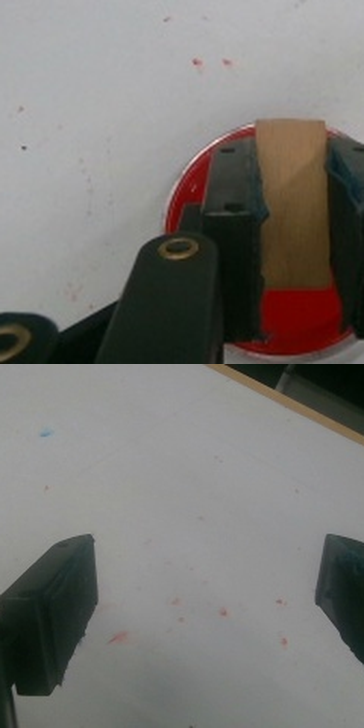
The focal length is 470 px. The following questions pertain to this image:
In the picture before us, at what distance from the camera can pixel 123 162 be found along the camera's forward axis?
18.2cm

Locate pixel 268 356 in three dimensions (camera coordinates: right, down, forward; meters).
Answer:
(0.026, 0.053, 0.138)

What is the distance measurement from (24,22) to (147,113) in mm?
70

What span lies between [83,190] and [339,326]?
104mm

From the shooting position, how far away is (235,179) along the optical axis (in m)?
0.095

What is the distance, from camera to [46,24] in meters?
0.210

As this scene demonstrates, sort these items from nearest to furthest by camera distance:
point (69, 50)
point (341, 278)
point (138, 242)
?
point (341, 278), point (138, 242), point (69, 50)

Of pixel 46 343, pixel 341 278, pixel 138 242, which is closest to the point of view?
pixel 46 343

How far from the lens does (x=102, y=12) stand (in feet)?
0.674

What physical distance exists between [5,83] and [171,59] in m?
0.068

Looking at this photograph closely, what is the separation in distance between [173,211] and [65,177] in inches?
2.01

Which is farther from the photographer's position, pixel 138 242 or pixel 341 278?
pixel 138 242

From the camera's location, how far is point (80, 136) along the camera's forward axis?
0.190m

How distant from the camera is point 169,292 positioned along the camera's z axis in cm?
6.9

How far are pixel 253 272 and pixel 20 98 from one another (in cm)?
14.8

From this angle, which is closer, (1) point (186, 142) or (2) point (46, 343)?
(2) point (46, 343)

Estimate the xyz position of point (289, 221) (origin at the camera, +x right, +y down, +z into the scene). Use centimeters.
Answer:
(2.4, 0.9, 10.3)

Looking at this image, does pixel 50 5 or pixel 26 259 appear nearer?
pixel 26 259

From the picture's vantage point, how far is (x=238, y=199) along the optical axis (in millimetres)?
87

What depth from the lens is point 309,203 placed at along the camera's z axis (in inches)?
4.06

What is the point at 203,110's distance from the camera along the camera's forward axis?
0.595 feet

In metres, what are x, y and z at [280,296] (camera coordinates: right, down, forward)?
(0.031, 0.036, 0.141)
